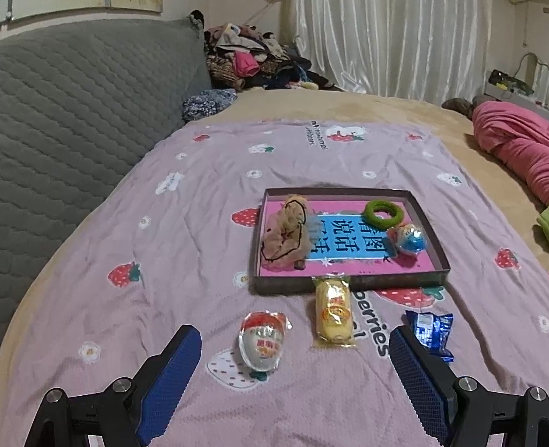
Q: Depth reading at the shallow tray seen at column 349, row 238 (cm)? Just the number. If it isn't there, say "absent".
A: 45.8
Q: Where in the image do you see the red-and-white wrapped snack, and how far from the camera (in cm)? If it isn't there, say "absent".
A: column 261, row 339, 27.0 cm
